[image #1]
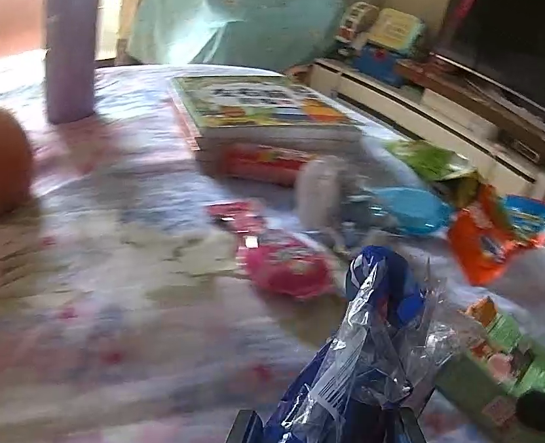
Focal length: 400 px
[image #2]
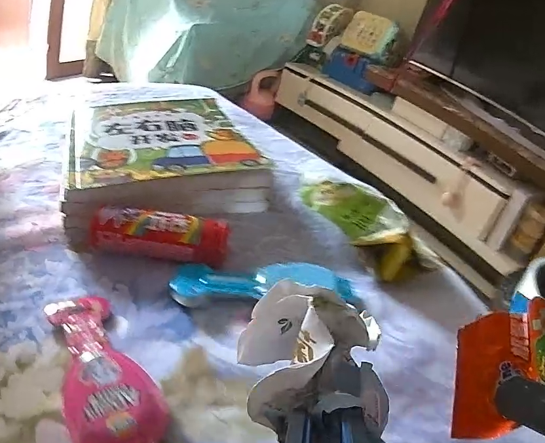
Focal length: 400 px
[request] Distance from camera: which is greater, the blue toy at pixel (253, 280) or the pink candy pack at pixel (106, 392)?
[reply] blue toy
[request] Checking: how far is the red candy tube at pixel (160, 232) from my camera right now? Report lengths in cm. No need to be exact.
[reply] 25
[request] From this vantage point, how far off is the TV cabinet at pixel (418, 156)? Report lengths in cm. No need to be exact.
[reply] 132
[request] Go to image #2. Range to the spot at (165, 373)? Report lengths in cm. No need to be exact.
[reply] 19
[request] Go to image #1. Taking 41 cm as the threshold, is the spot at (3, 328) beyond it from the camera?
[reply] No.
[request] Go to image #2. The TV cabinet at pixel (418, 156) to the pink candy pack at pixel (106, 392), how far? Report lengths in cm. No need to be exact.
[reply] 132
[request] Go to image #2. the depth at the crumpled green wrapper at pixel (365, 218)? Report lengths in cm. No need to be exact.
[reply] 30
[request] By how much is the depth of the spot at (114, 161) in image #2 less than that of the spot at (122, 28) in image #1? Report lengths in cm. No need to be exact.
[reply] 174
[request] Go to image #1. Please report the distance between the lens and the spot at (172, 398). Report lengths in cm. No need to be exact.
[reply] 18
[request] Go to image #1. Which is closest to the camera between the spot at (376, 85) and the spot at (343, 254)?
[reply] spot at (343, 254)
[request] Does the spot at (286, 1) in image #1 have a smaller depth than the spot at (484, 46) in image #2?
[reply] No.
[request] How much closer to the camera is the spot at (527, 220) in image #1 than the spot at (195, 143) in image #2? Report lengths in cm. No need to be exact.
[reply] 6
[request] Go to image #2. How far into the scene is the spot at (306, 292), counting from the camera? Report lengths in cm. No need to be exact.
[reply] 15
